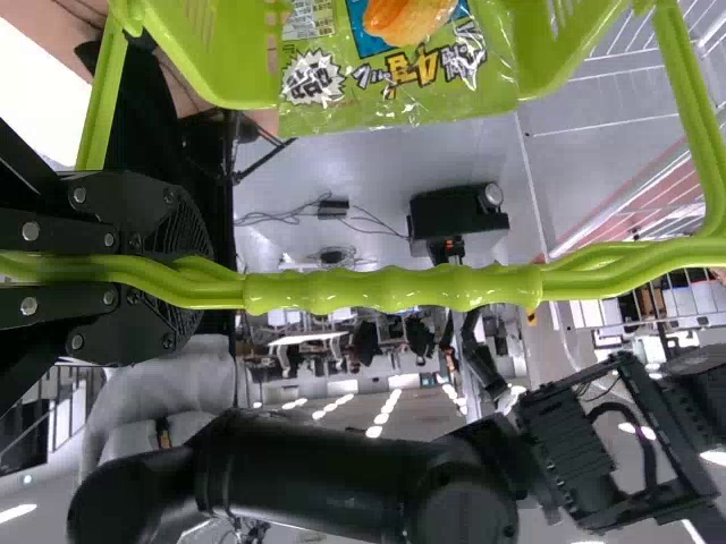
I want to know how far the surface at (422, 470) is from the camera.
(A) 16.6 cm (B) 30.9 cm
(B) 30.9 cm
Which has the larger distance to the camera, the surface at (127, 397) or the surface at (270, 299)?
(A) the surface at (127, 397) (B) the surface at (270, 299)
(A) the surface at (127, 397)
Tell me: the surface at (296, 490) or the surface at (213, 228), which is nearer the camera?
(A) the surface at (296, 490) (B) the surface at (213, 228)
(A) the surface at (296, 490)
